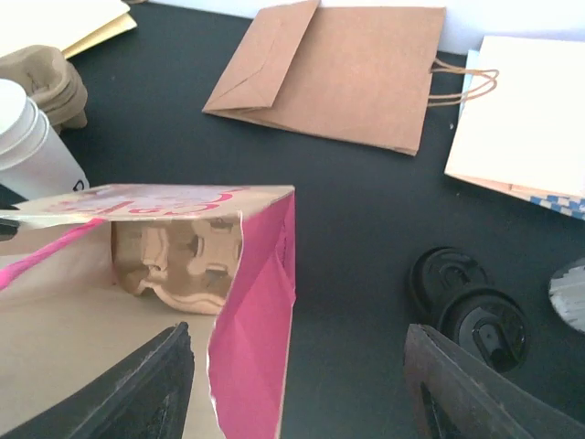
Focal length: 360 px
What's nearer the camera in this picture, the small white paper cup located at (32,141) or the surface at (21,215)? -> The surface at (21,215)
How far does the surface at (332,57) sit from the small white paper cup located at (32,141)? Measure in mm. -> About 406 mm
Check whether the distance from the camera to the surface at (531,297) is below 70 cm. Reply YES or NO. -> YES
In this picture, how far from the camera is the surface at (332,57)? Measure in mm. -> About 536 mm
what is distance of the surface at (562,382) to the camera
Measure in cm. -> About 33.8 cm
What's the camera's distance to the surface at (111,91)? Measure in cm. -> About 54.9 cm
